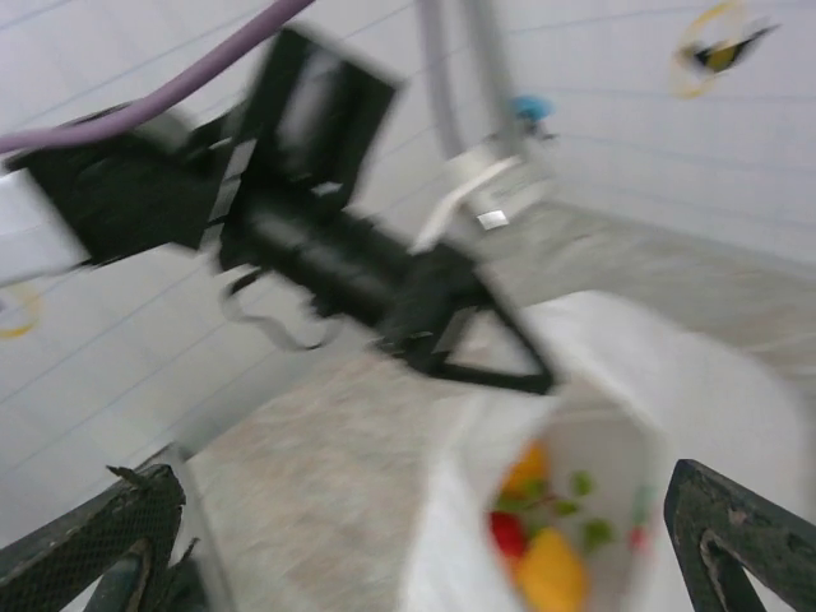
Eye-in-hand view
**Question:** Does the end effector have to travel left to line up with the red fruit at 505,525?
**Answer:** no

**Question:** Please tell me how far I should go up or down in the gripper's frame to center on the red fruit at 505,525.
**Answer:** It's 30 centimetres down in the gripper's frame.

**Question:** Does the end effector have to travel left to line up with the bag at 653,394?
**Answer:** no

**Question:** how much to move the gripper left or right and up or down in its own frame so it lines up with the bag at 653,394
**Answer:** Move 12 centimetres right and 8 centimetres down.

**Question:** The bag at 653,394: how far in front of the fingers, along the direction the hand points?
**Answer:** I'd say 14 centimetres.

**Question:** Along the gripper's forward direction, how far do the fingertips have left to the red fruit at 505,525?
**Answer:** 25 centimetres along the approach axis.

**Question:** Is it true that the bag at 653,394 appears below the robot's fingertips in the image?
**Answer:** No.

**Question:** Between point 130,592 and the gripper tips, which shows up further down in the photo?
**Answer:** In the photo, point 130,592 appears further down.

